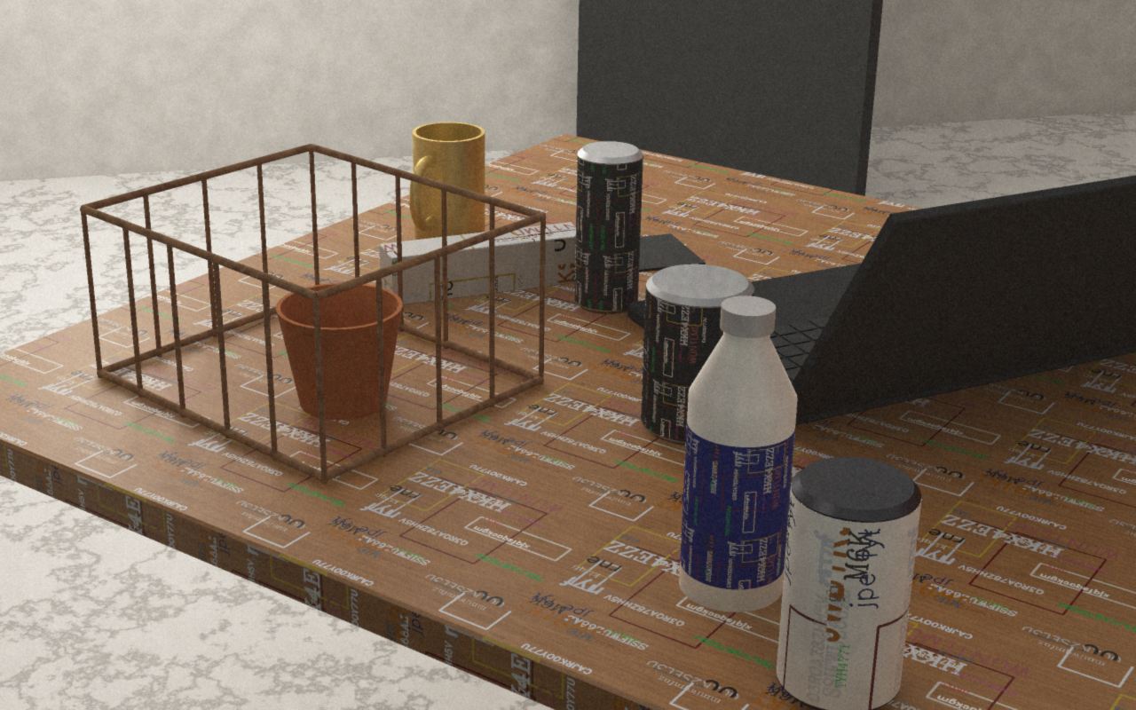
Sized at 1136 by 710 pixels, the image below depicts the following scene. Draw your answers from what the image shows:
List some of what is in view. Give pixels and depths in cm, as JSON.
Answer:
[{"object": "box", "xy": [475, 264], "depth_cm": 140.8}, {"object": "can", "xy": [608, 226], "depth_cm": 135.3}]

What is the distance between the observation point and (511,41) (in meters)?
3.973

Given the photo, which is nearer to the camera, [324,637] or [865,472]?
[865,472]

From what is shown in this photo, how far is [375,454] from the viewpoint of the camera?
1136 mm

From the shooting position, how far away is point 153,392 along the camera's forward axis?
1218mm

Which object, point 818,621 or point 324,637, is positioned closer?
point 818,621

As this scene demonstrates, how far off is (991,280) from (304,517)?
48.4cm

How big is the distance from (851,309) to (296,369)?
38.9 centimetres

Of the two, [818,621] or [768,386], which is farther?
[768,386]

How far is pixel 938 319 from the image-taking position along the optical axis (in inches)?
45.55

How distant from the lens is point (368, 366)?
118.0 cm

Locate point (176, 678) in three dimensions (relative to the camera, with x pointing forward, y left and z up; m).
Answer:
(2.029, 0.472, -0.389)

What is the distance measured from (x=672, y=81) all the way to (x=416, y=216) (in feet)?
7.821

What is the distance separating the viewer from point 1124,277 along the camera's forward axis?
1216 millimetres

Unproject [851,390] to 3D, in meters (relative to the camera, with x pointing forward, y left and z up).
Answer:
(1.193, -0.201, -0.025)

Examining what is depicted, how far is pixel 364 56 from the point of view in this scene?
3.893 m

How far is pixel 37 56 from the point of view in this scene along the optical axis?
370.0 cm

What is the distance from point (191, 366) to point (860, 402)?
1.642 feet
